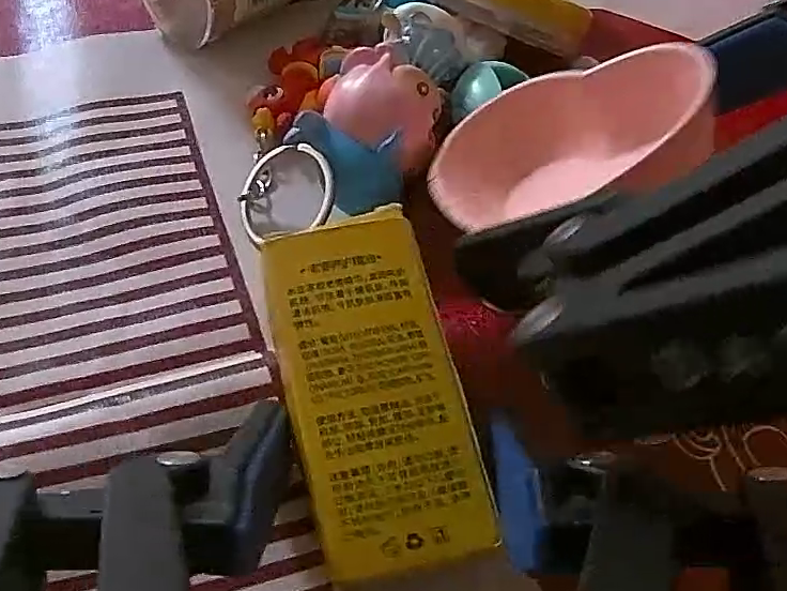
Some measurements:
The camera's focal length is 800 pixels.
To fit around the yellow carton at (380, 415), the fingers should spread 0.030m.
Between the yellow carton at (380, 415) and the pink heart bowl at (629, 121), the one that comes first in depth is the yellow carton.
